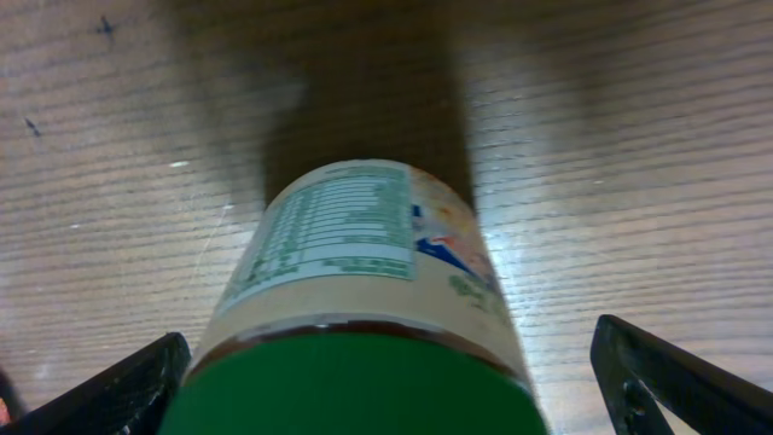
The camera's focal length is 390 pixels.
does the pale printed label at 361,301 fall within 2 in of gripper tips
yes
